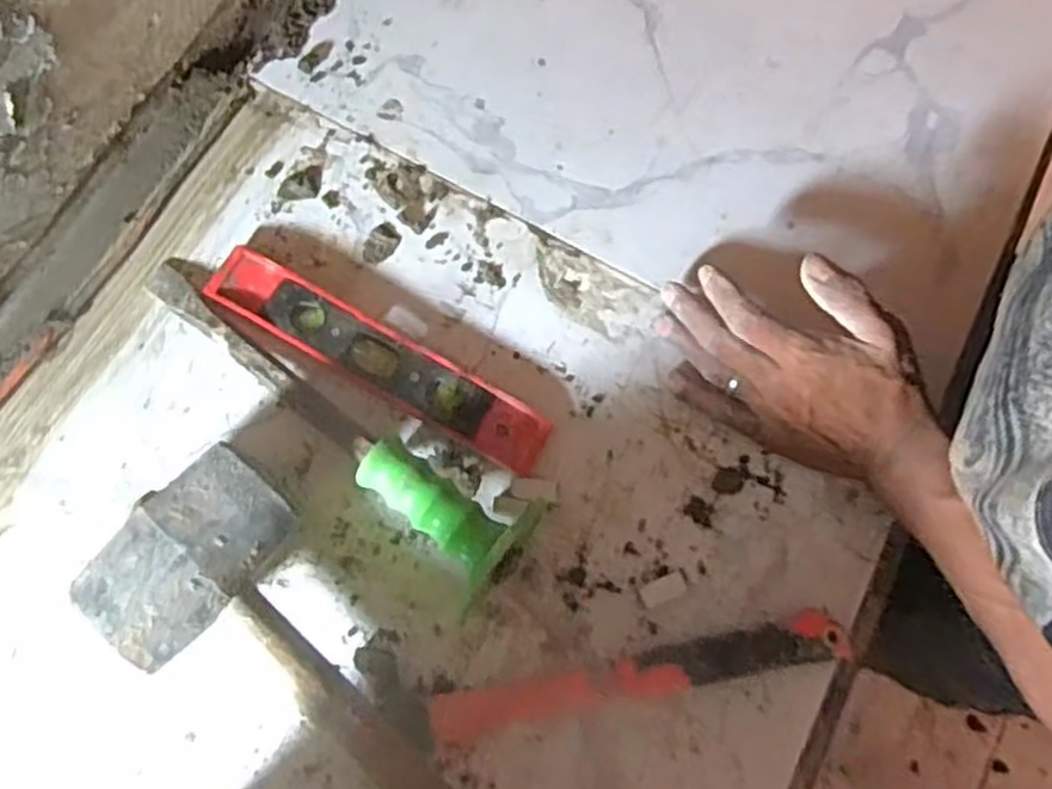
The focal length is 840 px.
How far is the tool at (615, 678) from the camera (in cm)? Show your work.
Opposite edges: (429, 724), (843, 631)
Real span across the line of sight ≈ 23.0 cm
Span in the image = √((843 - 429)² + (724 - 631)²) = 424 px
Distance from the camera = focal length · real span / span in the image = 840 · 23.0 / 424 = 45.6 cm
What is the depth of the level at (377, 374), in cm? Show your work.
Opposite edges: (217, 270), (542, 455)
Real span across the line of sight ≈ 23.0 cm
Span in the image = √((542 - 217)² + (455 - 270)²) = 374 px
Distance from the camera = focal length · real span / span in the image = 840 · 23.0 / 374 = 51.7 cm
